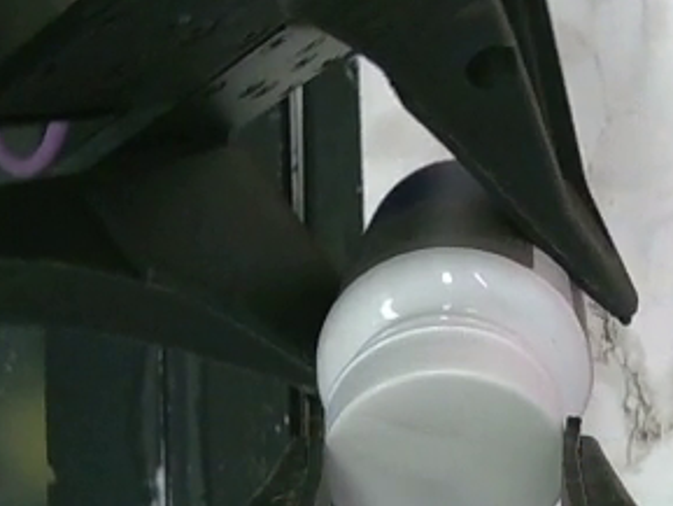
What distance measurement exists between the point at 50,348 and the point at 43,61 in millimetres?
350

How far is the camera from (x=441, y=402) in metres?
0.135

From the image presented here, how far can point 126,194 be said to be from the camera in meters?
0.165

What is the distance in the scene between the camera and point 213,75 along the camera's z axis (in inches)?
6.33

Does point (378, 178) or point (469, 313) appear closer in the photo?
point (469, 313)

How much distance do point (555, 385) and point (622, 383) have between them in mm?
207

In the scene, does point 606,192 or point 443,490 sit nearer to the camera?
point 443,490

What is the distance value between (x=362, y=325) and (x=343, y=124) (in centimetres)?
25.4

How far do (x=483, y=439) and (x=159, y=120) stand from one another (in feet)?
0.264

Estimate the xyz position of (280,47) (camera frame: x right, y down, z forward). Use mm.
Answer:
(-9, -36, 169)

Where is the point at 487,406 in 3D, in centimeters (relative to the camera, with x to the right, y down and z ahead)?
(2.3, 2.3, 13.4)

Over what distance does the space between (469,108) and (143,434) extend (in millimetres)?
317

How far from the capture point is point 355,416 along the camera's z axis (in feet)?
0.450

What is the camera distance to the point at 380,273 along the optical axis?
16.0cm

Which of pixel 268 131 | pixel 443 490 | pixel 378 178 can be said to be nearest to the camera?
pixel 443 490

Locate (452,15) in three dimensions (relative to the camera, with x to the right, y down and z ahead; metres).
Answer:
(0.016, -0.031, 0.124)

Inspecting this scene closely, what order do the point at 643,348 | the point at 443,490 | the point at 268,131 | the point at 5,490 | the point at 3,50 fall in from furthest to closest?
1. the point at 5,490
2. the point at 268,131
3. the point at 643,348
4. the point at 443,490
5. the point at 3,50

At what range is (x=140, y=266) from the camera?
0.510 feet

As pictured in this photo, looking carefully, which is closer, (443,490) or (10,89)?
(10,89)

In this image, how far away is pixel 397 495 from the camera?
0.141 metres

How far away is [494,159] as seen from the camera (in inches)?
5.87

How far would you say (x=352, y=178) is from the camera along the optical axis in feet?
1.298

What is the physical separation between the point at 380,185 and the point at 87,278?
0.250 meters
